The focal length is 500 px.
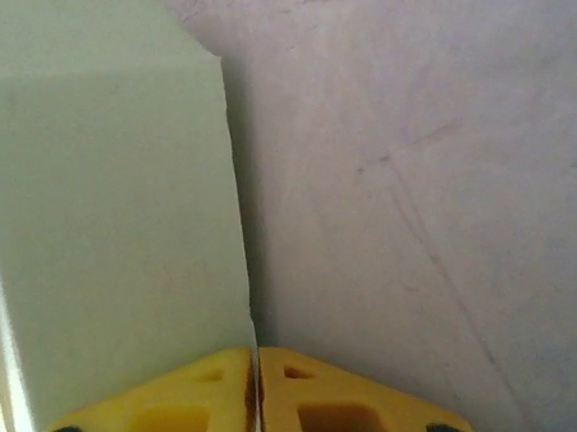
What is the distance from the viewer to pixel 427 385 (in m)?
0.08

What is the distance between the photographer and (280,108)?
0.279ft

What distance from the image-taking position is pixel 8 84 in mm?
62

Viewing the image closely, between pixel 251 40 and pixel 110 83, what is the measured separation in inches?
1.06

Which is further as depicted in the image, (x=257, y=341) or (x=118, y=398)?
(x=257, y=341)

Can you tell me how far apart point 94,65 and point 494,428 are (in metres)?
0.08

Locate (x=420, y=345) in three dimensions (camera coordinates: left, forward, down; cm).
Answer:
(-1.9, 7.7, 1.9)

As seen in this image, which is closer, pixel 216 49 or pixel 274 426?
pixel 274 426

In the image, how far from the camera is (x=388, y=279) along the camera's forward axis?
0.08 m

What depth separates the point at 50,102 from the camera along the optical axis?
0.217ft

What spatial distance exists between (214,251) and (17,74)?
42 millimetres

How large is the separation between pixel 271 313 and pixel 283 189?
0.03m

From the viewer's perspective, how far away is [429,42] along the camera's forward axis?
63 mm

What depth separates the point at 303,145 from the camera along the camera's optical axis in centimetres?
8.3

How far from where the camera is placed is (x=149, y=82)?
0.07 metres

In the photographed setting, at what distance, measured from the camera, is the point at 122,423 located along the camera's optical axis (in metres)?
0.07

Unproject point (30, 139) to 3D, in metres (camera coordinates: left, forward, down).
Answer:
(0.035, 0.065, -0.010)

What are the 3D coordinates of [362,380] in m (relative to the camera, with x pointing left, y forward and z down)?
(-0.011, 0.078, 0.025)

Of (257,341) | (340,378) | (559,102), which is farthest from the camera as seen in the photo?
(257,341)

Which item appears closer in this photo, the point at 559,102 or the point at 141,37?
the point at 559,102

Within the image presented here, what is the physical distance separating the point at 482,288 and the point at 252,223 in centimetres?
4.5

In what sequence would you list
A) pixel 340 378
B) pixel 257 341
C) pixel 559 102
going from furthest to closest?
pixel 257 341 → pixel 340 378 → pixel 559 102
